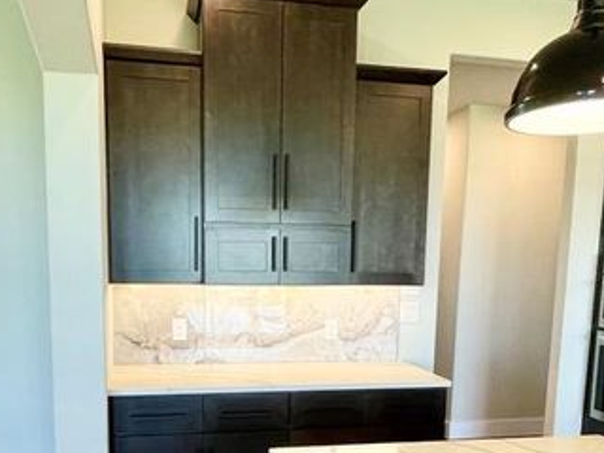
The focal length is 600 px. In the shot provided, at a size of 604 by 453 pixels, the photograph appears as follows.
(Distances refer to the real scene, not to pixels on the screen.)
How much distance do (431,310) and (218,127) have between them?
5.25 ft

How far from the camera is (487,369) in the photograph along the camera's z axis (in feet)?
16.5

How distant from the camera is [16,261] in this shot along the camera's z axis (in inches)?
124

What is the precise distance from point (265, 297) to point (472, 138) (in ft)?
8.52

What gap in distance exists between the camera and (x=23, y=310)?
3.14 metres

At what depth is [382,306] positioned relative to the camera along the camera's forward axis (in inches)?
138

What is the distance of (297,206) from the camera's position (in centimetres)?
308

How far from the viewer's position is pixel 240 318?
3320mm

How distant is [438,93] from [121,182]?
181 cm

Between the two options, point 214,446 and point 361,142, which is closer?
point 214,446

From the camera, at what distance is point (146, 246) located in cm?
294

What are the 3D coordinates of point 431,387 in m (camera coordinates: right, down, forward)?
(0.65, 0.84, 2.95)

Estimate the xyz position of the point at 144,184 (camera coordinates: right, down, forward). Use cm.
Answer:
(-76, -16, 296)

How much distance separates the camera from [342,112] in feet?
10.3

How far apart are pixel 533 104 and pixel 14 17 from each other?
274 cm

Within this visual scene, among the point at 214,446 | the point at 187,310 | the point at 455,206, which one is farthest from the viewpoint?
the point at 455,206

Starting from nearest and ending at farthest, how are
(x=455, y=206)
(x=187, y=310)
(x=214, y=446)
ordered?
(x=214, y=446)
(x=187, y=310)
(x=455, y=206)

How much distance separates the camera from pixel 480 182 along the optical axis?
5.12m

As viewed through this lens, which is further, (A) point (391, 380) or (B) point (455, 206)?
(B) point (455, 206)

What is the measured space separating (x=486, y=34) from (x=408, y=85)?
697 millimetres

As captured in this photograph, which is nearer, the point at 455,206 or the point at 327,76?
the point at 327,76

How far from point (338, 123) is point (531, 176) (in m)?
2.69

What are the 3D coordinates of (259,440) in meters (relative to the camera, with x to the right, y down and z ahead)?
(-0.21, 1.05, 2.74)
